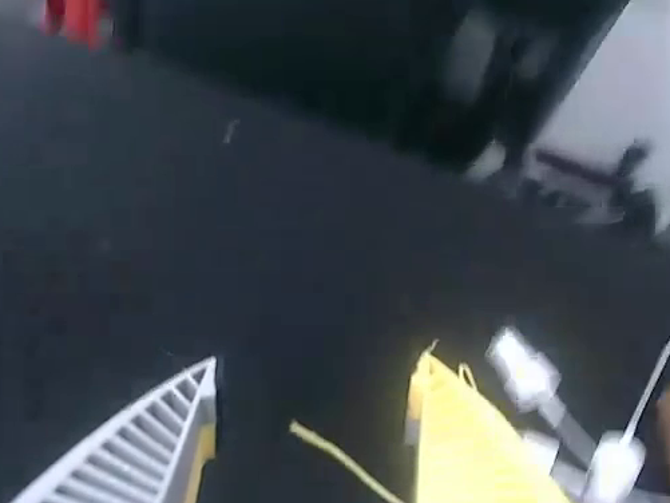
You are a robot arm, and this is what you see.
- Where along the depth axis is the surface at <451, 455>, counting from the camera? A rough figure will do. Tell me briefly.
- The camera is 10 cm from the surface at <451, 455>.
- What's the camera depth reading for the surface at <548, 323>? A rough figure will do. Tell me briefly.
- 40 cm, roughly.
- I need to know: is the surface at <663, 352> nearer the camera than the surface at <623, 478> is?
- No
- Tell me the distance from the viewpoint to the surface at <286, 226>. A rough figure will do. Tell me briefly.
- About 39 cm from the camera.
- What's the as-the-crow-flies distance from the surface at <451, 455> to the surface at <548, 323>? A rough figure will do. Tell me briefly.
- Roughly 32 cm in a straight line.
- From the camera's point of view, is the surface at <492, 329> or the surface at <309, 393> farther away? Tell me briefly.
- I think the surface at <492, 329>.
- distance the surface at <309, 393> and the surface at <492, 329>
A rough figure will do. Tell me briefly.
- Somewhere around 13 cm.
